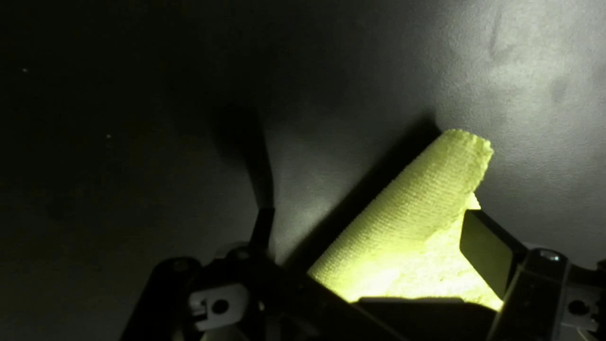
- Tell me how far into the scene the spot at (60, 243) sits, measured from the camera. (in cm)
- The z-distance from the camera to the spot at (60, 243) is 17.9 cm.
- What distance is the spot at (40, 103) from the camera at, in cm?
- The spot at (40, 103) is at a depth of 14.4 cm.
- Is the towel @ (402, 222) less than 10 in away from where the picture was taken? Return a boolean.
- True
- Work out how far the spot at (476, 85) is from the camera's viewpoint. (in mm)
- The camera is separated from the spot at (476, 85) by 144 mm.
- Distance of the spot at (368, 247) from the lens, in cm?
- The spot at (368, 247) lies at roughly 15.5 cm from the camera.
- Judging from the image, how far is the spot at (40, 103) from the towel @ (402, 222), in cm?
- The real-world distance between the spot at (40, 103) and the towel @ (402, 222) is approximately 15.9 cm.
